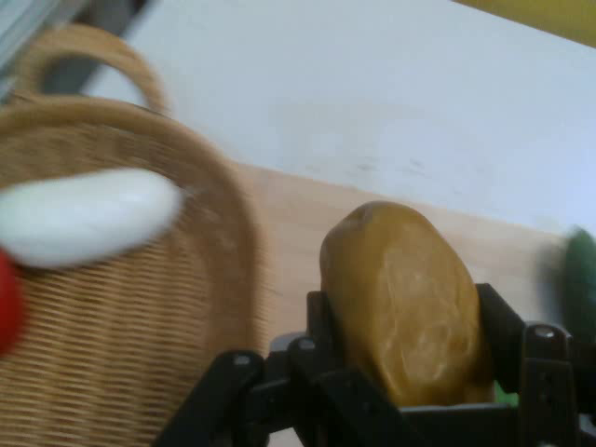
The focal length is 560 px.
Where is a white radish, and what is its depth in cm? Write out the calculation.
Position in the image: (85, 215)
Endpoints: (85, 173), (98, 260)
Apparent size = sqrt((98 - 85)**2 + (260 - 173)**2) = 88 px
True size ~ 6.1 cm
Distance from the camera = focal length * true size / apparent size = 560 * 6.1 / 88 = 38.8 cm
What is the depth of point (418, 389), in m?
0.138
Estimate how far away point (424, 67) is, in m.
0.553
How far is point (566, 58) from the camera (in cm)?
58.4
